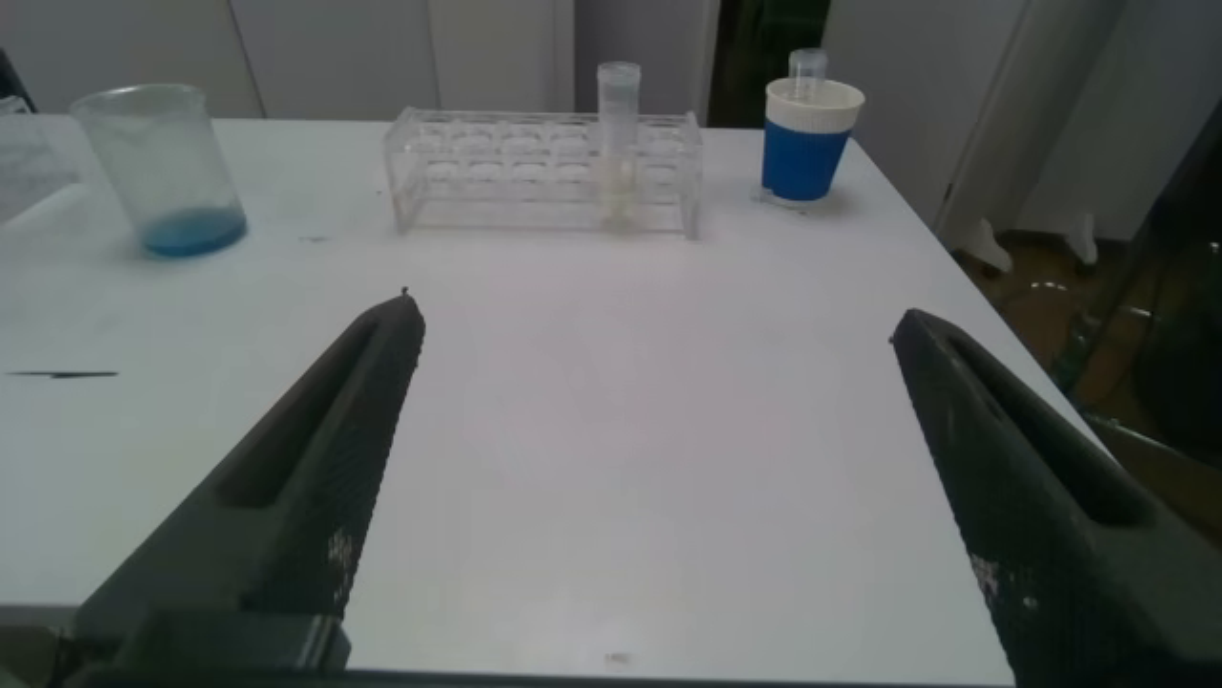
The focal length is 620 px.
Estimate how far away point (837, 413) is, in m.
0.345
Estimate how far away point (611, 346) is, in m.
0.386
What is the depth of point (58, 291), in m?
0.425
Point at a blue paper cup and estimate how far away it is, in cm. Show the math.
Position in the image: (812, 117)
Edge pixels: (808, 202), (816, 89)
Span in the image = sqrt((816 - 808)**2 + (202 - 89)**2) = 113 px
Physical span ~ 9.2 cm
Depth = focal length * physical span / span in the image = 620 * 9.2 / 113 = 50.5 cm
